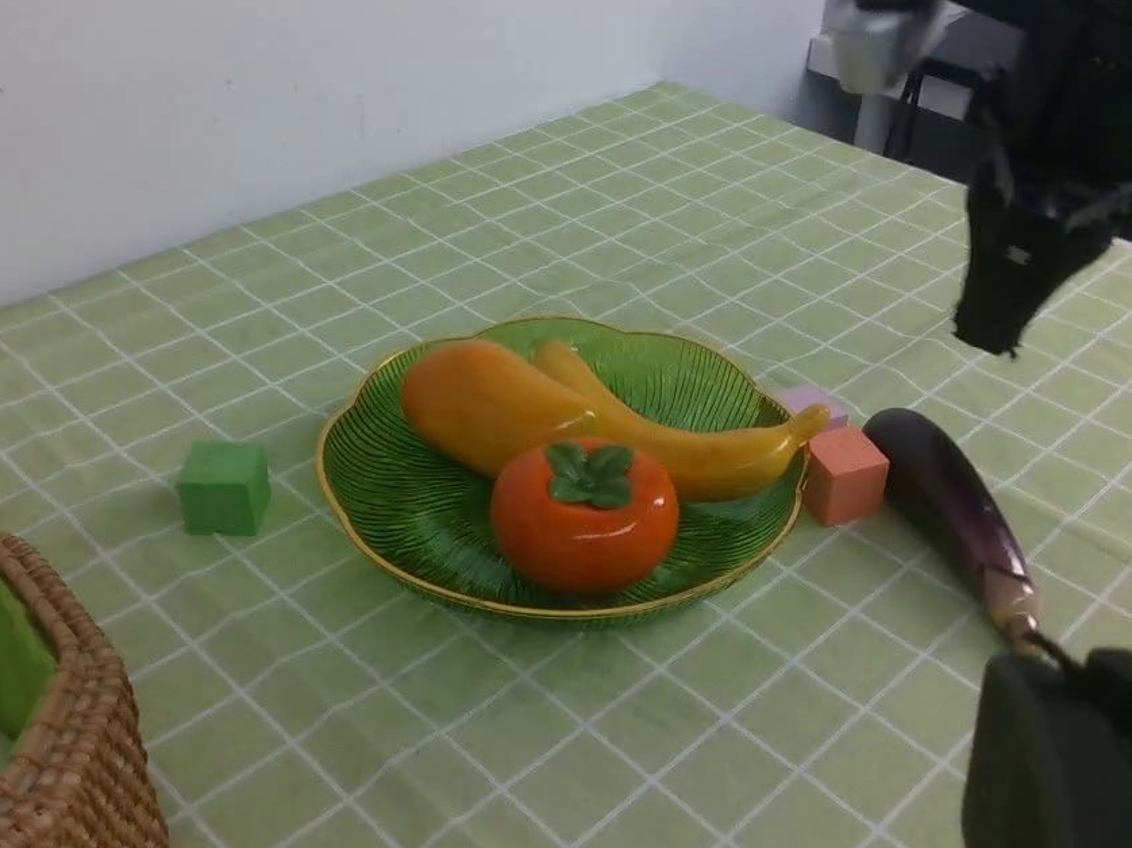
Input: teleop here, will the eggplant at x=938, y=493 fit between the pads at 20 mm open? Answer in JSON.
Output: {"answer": false}
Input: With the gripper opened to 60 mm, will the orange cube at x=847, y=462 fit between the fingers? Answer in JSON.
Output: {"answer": true}
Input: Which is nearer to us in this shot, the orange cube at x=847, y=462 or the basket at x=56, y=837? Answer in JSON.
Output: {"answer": "basket"}
